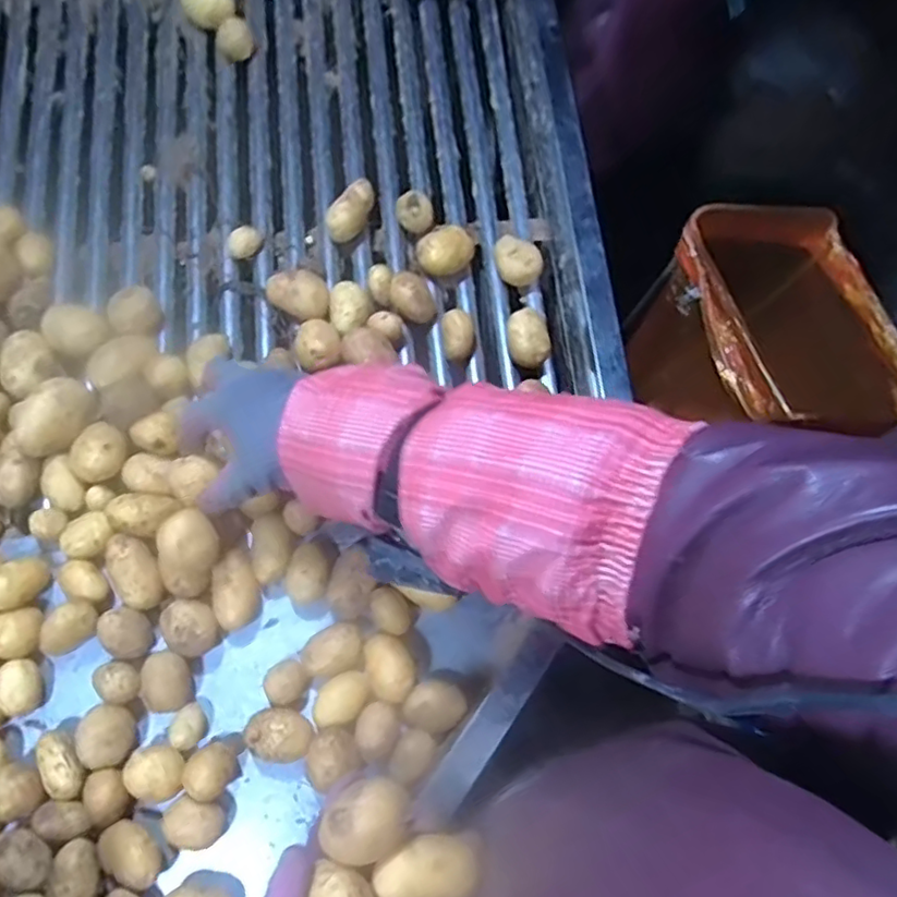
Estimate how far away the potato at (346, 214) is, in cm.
59.3
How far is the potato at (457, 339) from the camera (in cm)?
56.4
